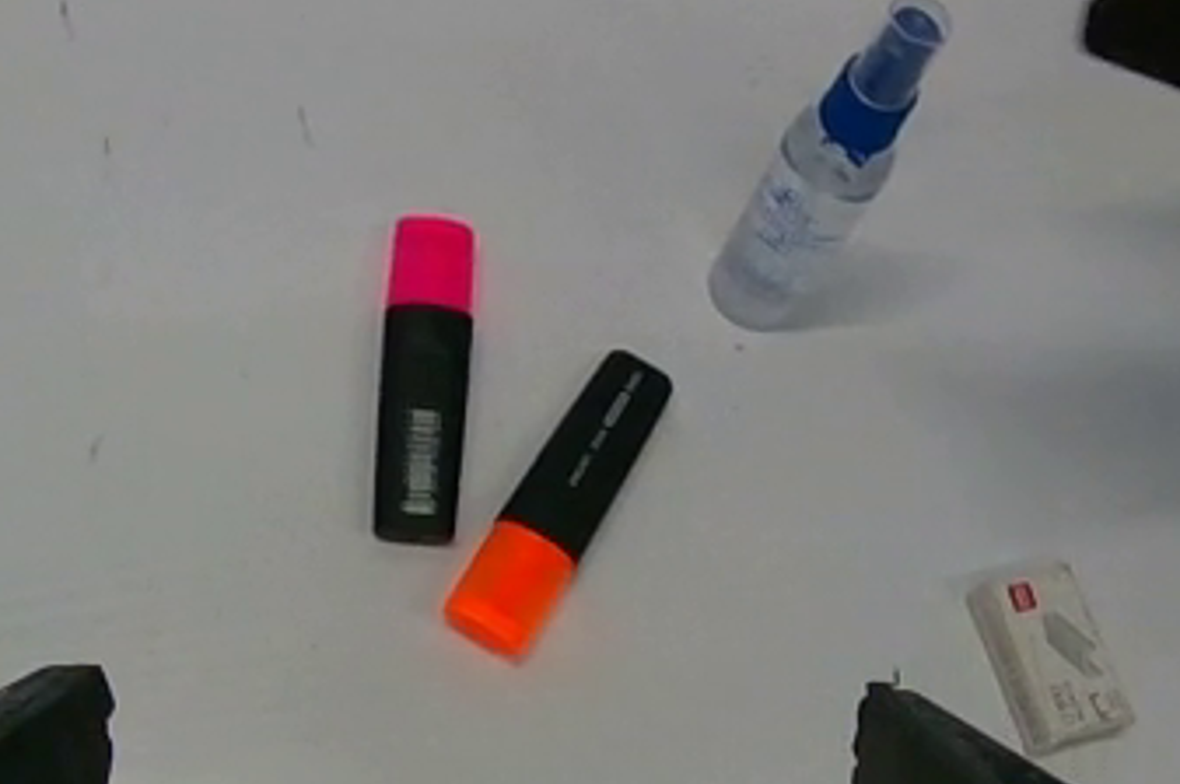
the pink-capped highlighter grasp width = 1 inch
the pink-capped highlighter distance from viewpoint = 17 inches
